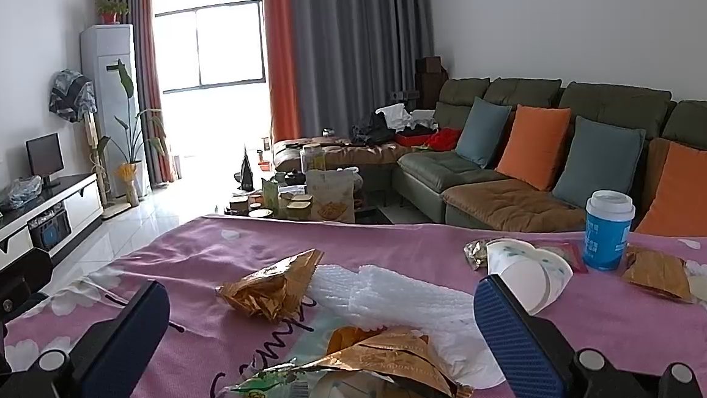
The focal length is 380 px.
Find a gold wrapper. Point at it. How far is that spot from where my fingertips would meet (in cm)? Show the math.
Where the fingertips would meet: pixel (323, 283), depth ≈ 12.9 cm
Gold wrapper: pixel (274, 291), depth ≈ 29.7 cm
Forward = object depth − fingertip depth = 29.7 − 12.9 = 16.8 cm
Right of the fingertips ≈ -3.9 cm
Down from the fingertips ≈ 5.5 cm
Total distance = √(forward² + right² + down²) = √(16.8² + (-3.9)² + 5.5²) = 18.1 cm
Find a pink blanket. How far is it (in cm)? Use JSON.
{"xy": [600, 311], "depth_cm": 24.0}
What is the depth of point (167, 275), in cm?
36.0
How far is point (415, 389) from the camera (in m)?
0.148
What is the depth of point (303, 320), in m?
0.286
